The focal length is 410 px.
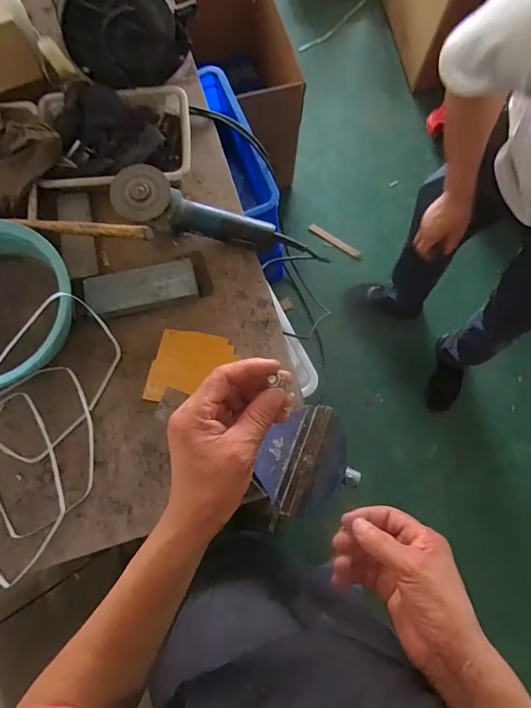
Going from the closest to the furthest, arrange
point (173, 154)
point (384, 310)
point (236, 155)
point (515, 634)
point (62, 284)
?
point (62, 284) → point (173, 154) → point (236, 155) → point (384, 310) → point (515, 634)

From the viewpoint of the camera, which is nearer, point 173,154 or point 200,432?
point 200,432

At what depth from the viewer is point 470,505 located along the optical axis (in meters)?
1.664

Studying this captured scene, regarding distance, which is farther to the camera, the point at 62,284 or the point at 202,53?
the point at 202,53

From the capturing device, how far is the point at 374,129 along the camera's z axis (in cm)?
181.6

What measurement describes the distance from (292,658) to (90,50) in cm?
102.7

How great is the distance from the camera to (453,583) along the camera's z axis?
33.9 centimetres

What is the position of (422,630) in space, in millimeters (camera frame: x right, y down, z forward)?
(124, 219, 327)

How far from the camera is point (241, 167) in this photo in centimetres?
122.5

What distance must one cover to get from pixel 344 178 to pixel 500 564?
66.65 inches

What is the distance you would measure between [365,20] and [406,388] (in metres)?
1.770

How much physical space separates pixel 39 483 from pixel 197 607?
1.184 feet

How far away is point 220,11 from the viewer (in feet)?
5.004

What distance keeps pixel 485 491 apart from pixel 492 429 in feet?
0.866

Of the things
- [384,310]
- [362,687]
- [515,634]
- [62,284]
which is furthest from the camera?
[515,634]

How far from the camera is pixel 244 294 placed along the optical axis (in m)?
0.796

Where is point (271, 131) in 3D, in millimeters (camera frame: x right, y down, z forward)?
(20, -763, 1420)

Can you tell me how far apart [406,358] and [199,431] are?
1286mm

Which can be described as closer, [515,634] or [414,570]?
[414,570]

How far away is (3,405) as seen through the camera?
0.752 m

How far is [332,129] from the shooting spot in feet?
6.005

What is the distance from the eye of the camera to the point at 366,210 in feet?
5.814

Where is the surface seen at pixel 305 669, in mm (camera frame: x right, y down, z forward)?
(32, 256, 335)
